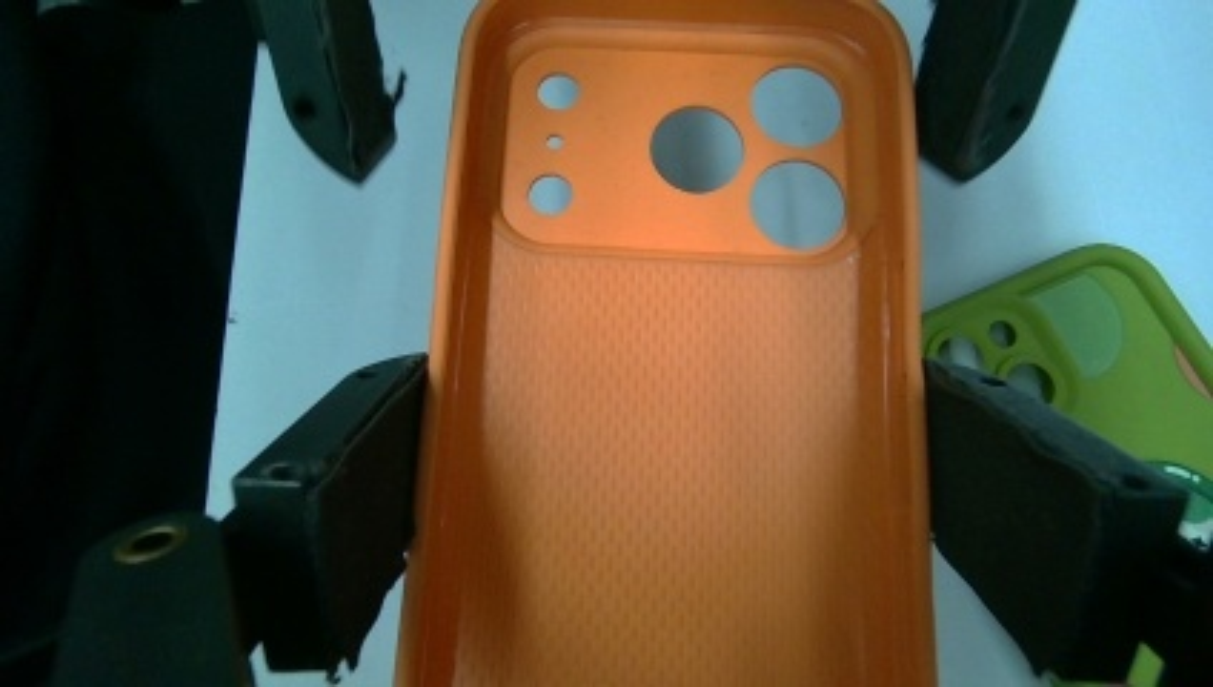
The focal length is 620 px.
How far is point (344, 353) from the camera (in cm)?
17.2
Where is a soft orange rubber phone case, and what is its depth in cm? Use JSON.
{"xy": [673, 373], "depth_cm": 8.9}
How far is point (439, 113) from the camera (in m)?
0.191
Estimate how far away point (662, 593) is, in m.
0.083
